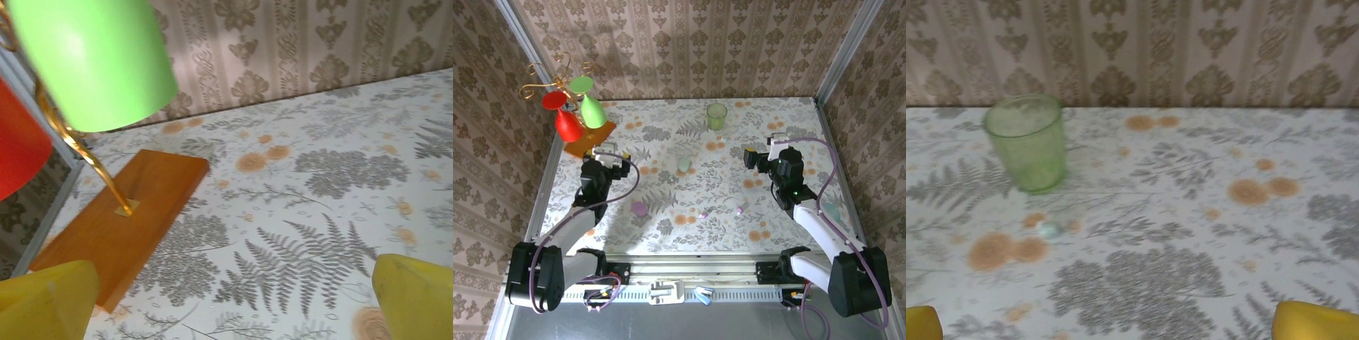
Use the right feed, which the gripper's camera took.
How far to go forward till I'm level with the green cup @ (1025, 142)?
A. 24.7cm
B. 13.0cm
A. 24.7cm
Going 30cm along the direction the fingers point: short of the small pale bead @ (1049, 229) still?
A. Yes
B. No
B. No
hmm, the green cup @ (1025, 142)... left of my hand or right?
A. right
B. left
B. left
